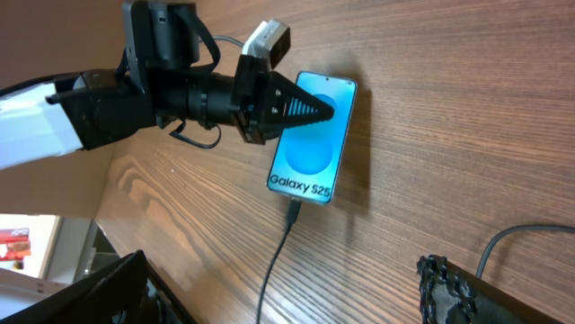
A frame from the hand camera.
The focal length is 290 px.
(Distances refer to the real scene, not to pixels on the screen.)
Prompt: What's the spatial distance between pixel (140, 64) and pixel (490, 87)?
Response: roughly 32 cm

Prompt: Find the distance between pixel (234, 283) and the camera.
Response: roughly 42 cm

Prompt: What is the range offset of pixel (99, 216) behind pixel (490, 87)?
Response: roughly 61 cm

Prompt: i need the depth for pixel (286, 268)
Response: roughly 37 cm

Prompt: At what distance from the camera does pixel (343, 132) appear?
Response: roughly 32 cm

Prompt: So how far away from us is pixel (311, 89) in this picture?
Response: roughly 34 cm

